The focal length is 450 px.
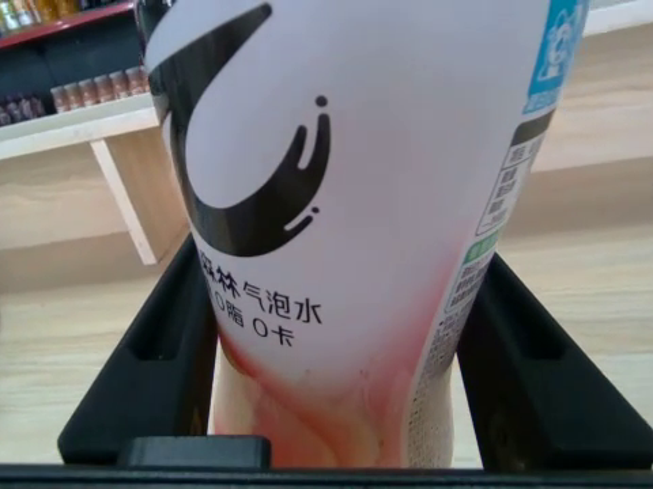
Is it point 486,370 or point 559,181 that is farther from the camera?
point 559,181

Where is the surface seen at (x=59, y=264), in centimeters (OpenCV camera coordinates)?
(-34.6, 2.6, 55.4)

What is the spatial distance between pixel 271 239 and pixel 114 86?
2107 millimetres

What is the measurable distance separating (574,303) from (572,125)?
220 millimetres

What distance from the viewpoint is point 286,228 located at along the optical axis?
2.50 inches

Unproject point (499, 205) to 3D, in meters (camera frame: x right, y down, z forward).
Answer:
(0.026, -0.006, 0.068)

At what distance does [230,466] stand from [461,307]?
47 mm

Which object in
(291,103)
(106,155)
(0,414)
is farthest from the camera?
(106,155)

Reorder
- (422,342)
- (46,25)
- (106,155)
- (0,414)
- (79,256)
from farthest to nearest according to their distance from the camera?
(46,25) → (79,256) → (106,155) → (0,414) → (422,342)

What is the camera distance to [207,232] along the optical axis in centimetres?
7.2

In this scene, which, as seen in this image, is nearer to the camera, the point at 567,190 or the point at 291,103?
the point at 291,103

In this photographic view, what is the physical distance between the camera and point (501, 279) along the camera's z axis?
0.100 meters

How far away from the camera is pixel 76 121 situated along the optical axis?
433 millimetres

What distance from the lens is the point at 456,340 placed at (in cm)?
9.2

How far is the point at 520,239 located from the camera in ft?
1.325

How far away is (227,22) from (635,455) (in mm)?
80

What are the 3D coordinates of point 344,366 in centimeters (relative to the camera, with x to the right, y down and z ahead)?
(0.3, 2.1, 7.8)

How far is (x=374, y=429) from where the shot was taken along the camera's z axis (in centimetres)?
9.0

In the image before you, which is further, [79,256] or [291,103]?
[79,256]

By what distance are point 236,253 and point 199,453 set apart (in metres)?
0.029

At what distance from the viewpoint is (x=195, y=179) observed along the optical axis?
0.217 ft

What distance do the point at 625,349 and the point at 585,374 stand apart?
0.857 feet

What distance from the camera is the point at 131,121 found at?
41.0 cm
